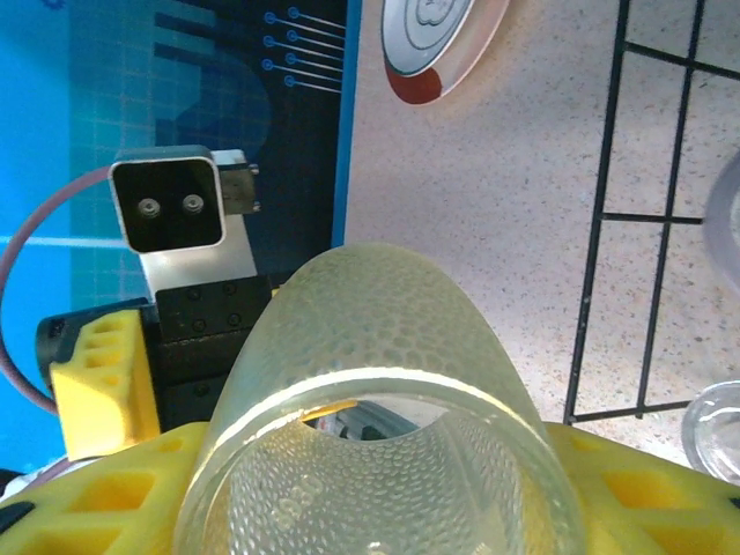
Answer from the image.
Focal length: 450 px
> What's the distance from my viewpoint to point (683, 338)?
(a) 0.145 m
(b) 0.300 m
b
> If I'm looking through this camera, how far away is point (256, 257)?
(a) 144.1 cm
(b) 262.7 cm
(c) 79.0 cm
c
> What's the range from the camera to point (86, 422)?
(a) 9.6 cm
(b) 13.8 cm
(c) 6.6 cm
b
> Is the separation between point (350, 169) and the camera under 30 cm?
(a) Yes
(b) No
b
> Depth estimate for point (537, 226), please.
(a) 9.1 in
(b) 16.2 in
b
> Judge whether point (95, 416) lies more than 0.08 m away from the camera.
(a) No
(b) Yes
b
